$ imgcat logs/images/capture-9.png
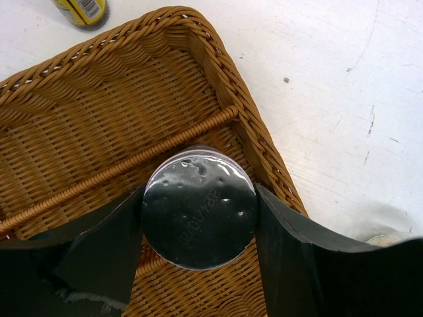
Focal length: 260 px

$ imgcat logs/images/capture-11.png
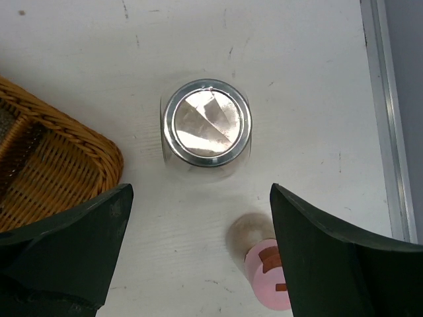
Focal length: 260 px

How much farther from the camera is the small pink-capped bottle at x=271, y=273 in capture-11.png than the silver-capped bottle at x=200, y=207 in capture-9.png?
3.2 inches
